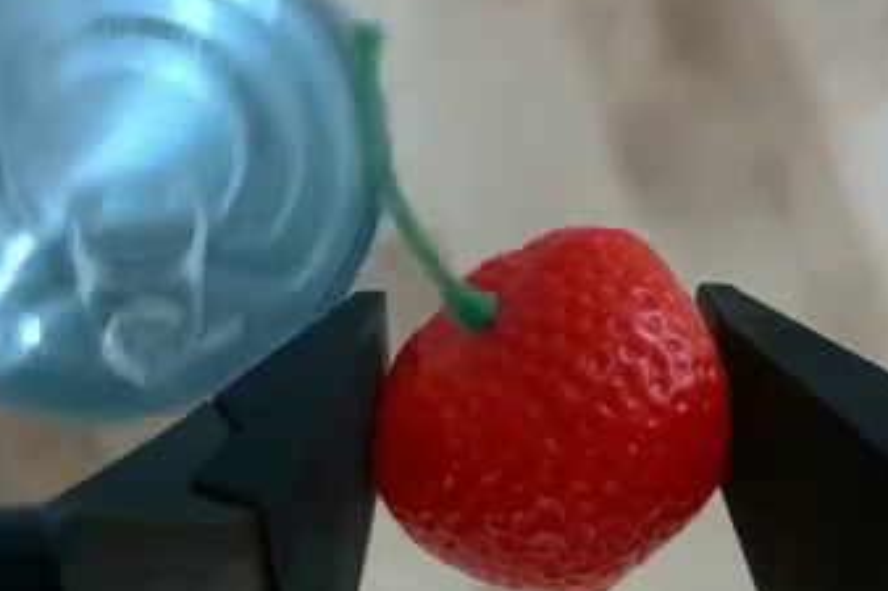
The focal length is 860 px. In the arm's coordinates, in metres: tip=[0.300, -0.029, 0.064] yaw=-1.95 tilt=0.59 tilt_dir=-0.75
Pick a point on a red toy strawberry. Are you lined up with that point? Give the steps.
Red toy strawberry: pixel (558, 413)
Spot straight below the gripper: (559, 336)
Error right in the image ≈ -0.009 m
Error up in the image ≈ -0.008 m
Image right, in the arm's axes = (cos(yaw), sin(yaw)) = (cos(-1.95), sin(-1.95)) = (-0.370, -0.929)
Image up, in the arm's axes = (-sin(yaw), cos(yaw)) = (0.929, -0.370)
Move = error right · image right + error up · image up = -0.009 · (-0.370, -0.929) + (-0.008) · (0.929, -0.370) = (-0.004, 0.011) m
Goal = tip + move = (0.300, -0.029) + (-0.004, 0.011) = (0.296, -0.018) m
Distance to move = √((-0.004)² + 0.011²) = 0.012 m
Lined up (within 0.02 m)? 0.012 < 0.02, so yes
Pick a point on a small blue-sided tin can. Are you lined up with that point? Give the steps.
Small blue-sided tin can: pixel (93, 151)
Spot straight below the gripper: (559, 336)
Error right in the image ≈ -0.065 m
Error up in the image ≈ 0.029 m
Image right, in the arm's axes = (cos(yaw), sin(yaw)) = (cos(-1.95), sin(-1.95)) = (-0.370, -0.929)
Image up, in the arm's axes = (-sin(yaw), cos(yaw)) = (0.929, -0.370)
Move = error right · image right + error up · image up = -0.065 · (-0.370, -0.929) + 0.029 · (0.929, -0.370) = (0.051, 0.050) m
Goal = tip + move = (0.300, -0.029) + (0.051, 0.050) = (0.351, 0.021) m
Distance to move = √(0.051² + 0.050²) = 0.071 m
Lined up (within 0.02 m)? 0.071 ≥ 0.02, so no
